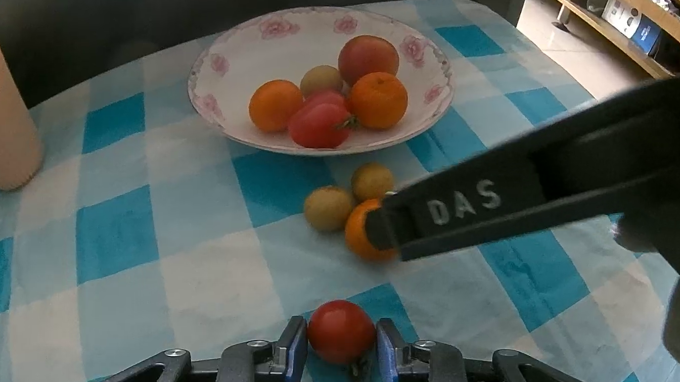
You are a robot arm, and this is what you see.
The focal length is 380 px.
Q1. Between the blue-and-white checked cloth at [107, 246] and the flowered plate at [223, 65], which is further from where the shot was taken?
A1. the flowered plate

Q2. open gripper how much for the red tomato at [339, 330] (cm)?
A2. 2.5cm

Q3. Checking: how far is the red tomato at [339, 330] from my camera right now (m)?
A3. 0.141m

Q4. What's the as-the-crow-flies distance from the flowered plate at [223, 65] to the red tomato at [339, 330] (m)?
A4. 0.220m

